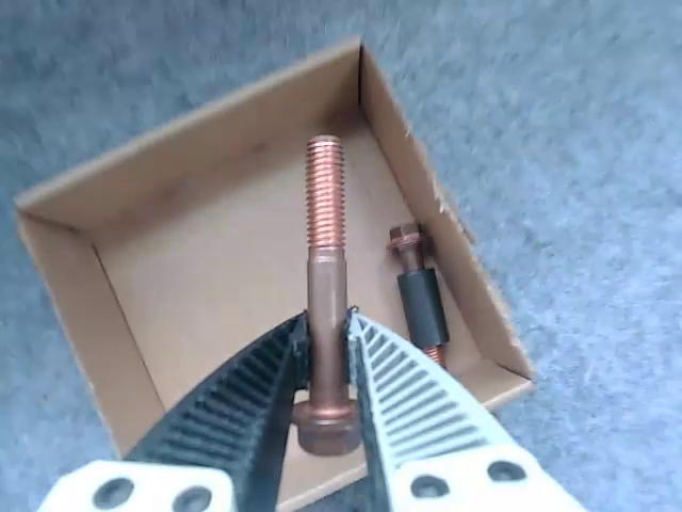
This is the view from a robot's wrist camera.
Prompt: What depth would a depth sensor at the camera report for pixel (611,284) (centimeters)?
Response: Approximately 23.8 centimeters

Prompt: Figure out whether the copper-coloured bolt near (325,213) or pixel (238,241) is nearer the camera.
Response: The copper-coloured bolt near (325,213)

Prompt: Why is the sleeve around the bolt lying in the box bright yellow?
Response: The sleeve around that bolt is actually black, not yellow.

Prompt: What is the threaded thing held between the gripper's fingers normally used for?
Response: Fastening parts together

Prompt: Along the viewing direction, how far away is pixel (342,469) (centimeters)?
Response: Approximately 18.2 centimeters

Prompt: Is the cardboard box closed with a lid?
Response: No, the box is open at the top.

